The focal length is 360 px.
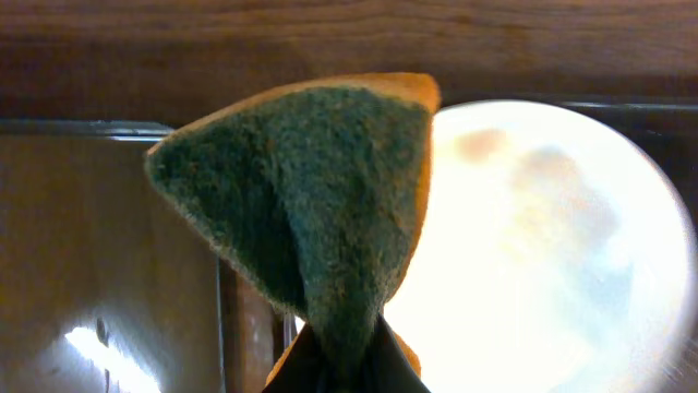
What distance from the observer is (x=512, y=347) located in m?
0.185

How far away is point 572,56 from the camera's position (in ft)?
0.554

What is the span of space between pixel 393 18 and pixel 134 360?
0.767ft

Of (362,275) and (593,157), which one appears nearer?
(362,275)

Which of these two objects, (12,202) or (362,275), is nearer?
(362,275)

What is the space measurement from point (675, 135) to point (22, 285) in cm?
35.3

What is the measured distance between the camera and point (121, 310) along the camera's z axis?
197mm

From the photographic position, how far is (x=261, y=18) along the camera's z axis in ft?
0.555

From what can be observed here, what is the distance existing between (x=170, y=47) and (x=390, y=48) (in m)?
0.108

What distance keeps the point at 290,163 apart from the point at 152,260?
157 millimetres

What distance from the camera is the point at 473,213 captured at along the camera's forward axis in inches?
6.73

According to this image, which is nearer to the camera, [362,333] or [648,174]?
[362,333]

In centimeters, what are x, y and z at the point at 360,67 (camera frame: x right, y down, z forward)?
(0.5, -6.3, 17.2)

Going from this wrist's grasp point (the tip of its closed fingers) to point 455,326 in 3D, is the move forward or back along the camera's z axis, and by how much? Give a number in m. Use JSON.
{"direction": "forward", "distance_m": 0.087}

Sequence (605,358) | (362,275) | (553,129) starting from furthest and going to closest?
(605,358)
(553,129)
(362,275)

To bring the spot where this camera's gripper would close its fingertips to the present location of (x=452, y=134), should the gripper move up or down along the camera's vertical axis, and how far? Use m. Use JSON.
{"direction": "up", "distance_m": 0.062}

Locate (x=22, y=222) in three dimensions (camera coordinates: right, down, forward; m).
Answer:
(-0.175, 0.013, 0.187)

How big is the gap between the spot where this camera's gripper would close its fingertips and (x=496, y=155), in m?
0.111

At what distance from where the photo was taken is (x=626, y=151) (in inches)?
6.48

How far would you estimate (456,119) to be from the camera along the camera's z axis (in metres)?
0.160

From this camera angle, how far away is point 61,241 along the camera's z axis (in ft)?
0.621

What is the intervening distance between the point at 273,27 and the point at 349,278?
143 millimetres

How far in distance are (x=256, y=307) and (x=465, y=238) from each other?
0.384 feet

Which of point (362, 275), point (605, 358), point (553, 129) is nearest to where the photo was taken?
point (362, 275)

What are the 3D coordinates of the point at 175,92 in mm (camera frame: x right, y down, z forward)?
(-88, -52, 176)

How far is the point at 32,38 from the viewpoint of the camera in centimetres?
17.3

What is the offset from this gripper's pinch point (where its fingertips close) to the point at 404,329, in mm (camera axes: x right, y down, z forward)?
(28, 33, 84)
